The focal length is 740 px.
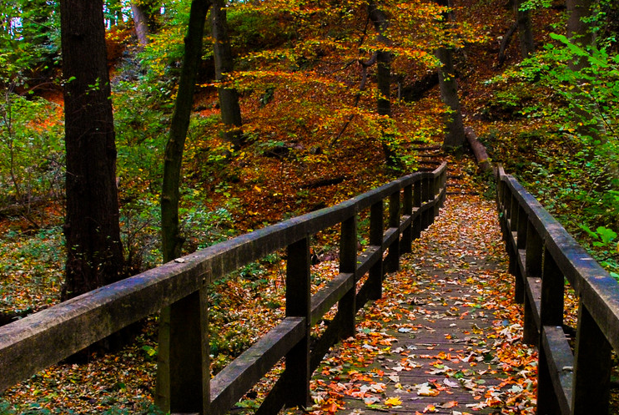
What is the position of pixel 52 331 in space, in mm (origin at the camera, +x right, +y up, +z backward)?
(-594, -300, -1865)

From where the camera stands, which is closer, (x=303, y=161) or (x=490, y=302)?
(x=490, y=302)

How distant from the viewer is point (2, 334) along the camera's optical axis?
1.73 metres

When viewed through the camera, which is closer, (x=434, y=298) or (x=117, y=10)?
(x=434, y=298)

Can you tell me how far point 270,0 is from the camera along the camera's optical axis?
593 inches

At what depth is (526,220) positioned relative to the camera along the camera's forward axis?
21.0 feet

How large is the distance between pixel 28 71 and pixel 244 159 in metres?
13.9

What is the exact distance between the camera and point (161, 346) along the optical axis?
22.6 ft

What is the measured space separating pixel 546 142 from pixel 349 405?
16259mm

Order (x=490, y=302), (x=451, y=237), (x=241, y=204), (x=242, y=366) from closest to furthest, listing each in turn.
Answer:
(x=242, y=366) < (x=490, y=302) < (x=451, y=237) < (x=241, y=204)

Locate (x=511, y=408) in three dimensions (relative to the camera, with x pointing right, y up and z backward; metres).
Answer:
(1.33, -1.33, -4.69)

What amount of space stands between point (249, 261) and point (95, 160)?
581 cm

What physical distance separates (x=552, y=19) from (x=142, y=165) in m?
17.5

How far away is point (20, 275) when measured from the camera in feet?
41.6

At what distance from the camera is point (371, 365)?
5.78 meters

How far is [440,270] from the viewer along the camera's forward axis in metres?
10.4

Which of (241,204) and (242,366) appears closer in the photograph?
(242,366)

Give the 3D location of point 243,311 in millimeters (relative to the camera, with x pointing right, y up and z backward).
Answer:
(-870, -1437, -10329)

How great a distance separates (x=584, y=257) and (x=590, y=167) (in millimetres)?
5962

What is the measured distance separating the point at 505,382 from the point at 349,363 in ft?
4.04

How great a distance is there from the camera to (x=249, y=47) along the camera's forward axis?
28.5 meters

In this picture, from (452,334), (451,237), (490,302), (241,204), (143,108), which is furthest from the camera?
(143,108)

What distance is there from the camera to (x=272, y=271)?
43.4ft
